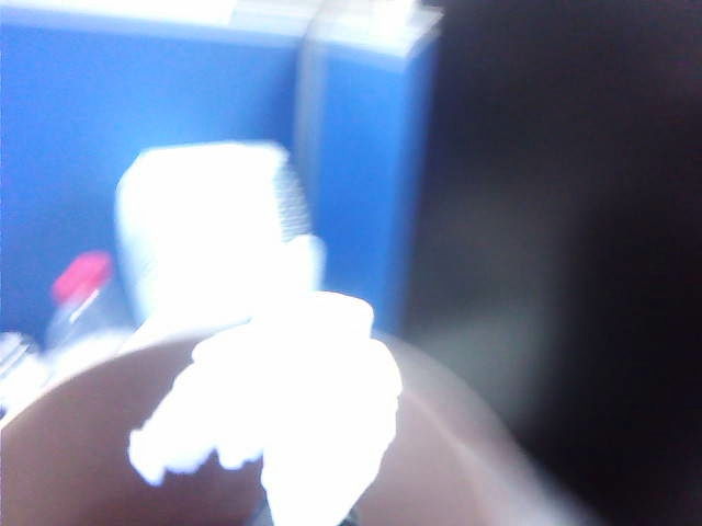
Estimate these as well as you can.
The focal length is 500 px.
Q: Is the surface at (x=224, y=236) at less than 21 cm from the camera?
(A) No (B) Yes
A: A
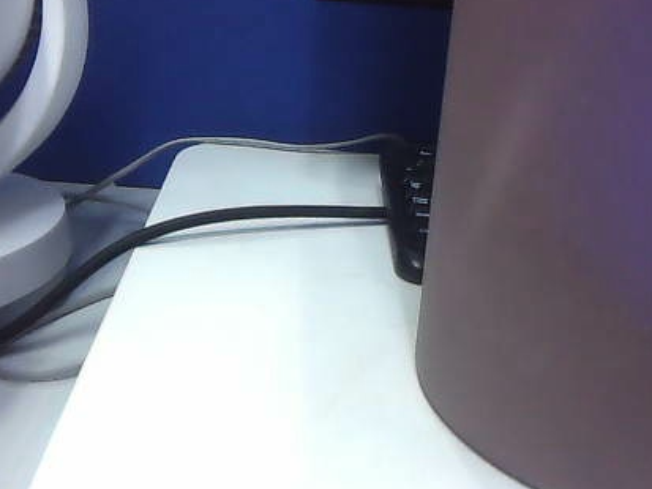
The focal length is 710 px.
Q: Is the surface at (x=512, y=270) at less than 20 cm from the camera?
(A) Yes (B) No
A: B
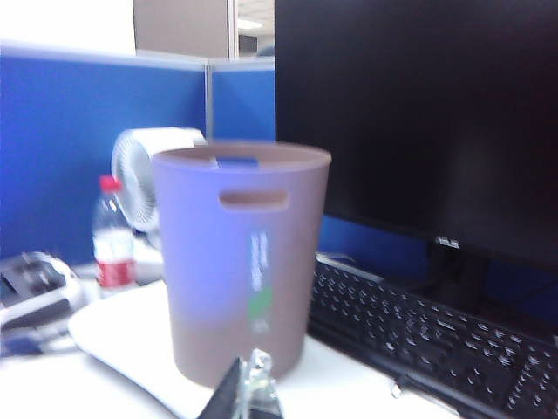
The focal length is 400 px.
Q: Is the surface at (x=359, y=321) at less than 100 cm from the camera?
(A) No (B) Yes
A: B
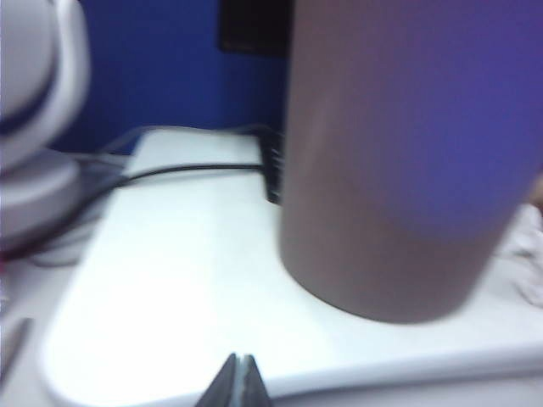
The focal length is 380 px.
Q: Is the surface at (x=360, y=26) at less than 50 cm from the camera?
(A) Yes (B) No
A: A
